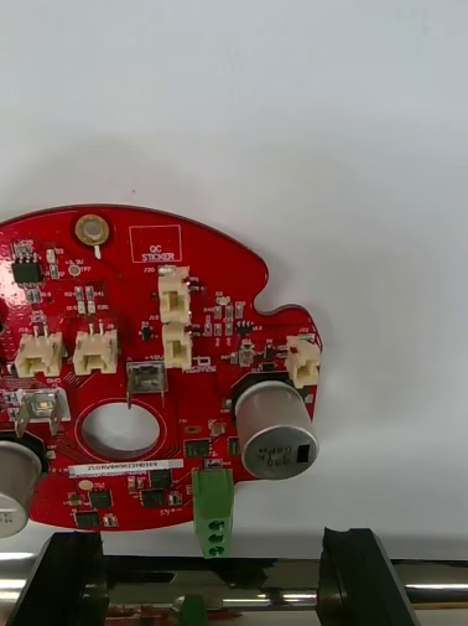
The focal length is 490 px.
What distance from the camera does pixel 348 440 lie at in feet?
0.429

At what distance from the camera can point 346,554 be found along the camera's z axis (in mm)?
94

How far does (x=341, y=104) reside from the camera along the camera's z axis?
4.01 inches

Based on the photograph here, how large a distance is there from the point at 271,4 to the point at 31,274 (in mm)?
69

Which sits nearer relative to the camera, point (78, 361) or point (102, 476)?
point (78, 361)

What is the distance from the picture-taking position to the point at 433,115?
0.345ft

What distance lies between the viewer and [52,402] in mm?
105

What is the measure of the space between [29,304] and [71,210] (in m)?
0.021

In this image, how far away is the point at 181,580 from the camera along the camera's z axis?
13.4cm

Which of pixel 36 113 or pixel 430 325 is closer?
pixel 36 113

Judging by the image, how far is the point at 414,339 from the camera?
0.123 m

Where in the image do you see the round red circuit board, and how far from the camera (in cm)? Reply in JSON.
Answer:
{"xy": [117, 389], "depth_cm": 10.7}

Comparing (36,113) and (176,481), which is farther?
(176,481)

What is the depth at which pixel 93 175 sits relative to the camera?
3.93 inches

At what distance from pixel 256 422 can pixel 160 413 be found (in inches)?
0.97

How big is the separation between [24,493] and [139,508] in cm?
3.5

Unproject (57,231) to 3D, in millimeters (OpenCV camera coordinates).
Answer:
(-32, -15, 87)

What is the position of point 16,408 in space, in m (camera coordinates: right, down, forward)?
(-0.048, 0.021, 0.105)
